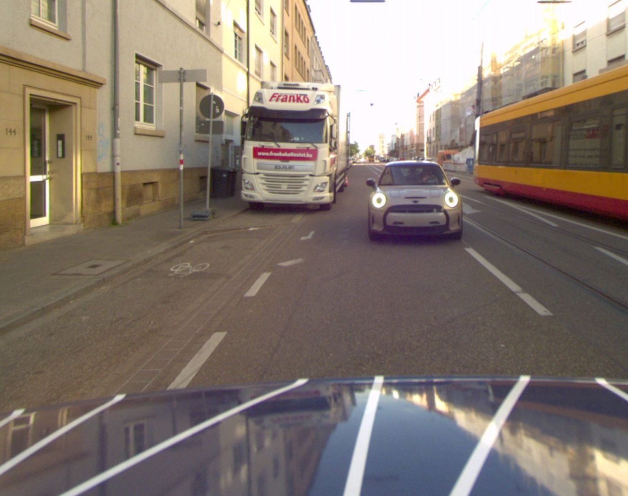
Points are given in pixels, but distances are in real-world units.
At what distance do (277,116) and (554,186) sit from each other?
294 inches

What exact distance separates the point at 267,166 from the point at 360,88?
37.1 meters

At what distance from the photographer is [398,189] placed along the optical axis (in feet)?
30.5

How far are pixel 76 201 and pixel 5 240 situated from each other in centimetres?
165

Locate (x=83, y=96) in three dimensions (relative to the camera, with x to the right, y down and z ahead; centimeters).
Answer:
(-429, -290, 850)

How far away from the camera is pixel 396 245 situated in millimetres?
8060

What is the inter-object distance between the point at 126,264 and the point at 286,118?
591cm

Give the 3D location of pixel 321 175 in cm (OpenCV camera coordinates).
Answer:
(27, -192, 1143)

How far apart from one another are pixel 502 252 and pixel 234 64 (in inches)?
565

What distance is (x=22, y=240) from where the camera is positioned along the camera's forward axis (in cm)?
755

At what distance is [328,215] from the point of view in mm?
12546

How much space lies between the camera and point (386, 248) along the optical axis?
7881 millimetres

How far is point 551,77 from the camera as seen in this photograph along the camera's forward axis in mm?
26728

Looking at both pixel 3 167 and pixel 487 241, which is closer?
pixel 3 167

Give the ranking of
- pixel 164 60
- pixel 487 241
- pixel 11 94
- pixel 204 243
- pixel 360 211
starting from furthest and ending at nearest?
pixel 360 211
pixel 164 60
pixel 204 243
pixel 487 241
pixel 11 94

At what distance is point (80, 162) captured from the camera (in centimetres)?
868

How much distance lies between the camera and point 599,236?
26.3 ft

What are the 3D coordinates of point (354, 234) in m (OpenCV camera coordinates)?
(0.94, -0.29, 9.30)

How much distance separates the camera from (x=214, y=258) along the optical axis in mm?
7677

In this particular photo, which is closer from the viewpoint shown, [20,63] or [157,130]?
[20,63]

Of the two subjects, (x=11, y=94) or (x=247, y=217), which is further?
(x=247, y=217)

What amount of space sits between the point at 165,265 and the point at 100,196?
3122 mm

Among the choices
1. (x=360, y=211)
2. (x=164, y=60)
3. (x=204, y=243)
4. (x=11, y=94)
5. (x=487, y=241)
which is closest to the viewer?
(x=11, y=94)
